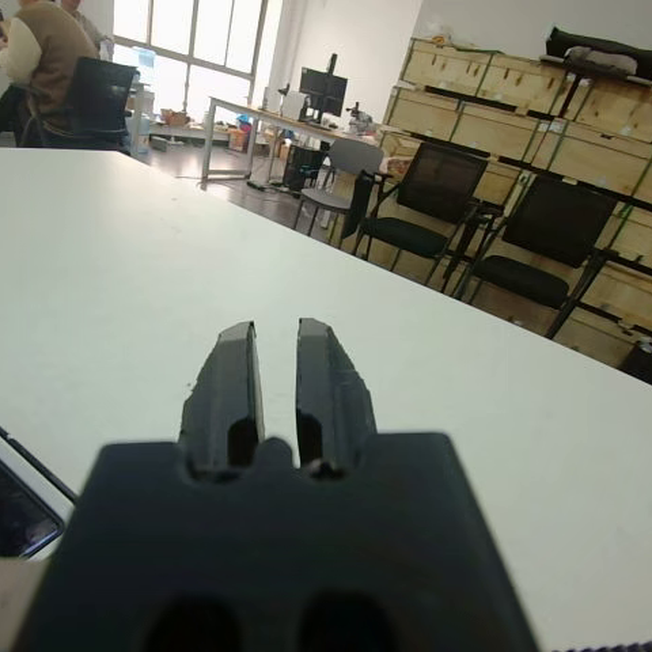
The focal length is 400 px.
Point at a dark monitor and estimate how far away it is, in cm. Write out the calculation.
Location: (328, 88)
Opposite edges: (301, 87), (344, 96)
Apparent span = sqrt((344 - 301)^2 + (96 - 87)^2) = 44 px
True span: about 45.7 cm
Distance from the camera = focal length * true span / apparent span = 400 * 45.7 / 44 = 415.5 cm
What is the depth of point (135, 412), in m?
0.258
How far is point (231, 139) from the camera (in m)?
4.908
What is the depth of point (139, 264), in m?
0.448
